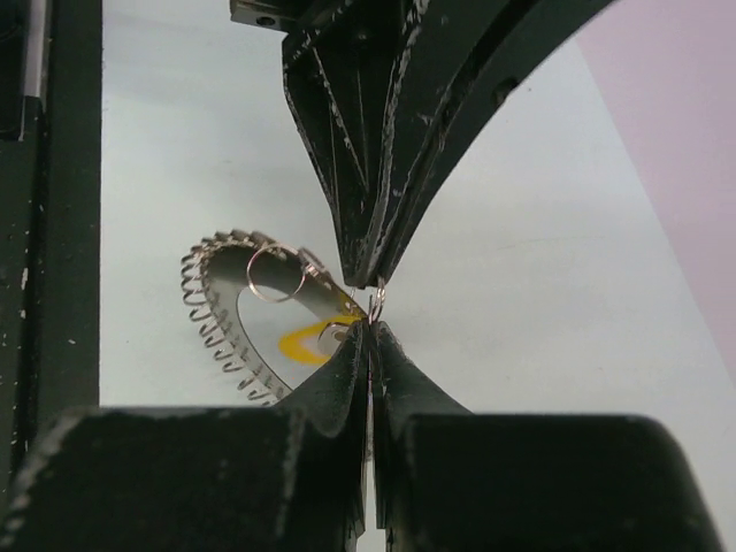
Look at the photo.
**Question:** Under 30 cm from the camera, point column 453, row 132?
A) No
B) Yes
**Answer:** B

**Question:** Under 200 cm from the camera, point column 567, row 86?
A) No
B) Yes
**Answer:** B

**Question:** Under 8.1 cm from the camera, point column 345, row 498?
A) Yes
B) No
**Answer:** A

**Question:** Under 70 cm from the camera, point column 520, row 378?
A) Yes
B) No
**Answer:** A

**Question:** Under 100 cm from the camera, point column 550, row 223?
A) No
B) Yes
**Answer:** B

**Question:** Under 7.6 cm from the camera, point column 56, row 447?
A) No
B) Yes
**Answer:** B

